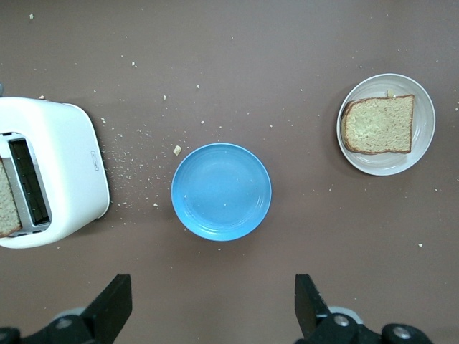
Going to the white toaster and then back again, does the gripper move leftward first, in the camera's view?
yes
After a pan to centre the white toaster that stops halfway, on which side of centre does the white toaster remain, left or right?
left
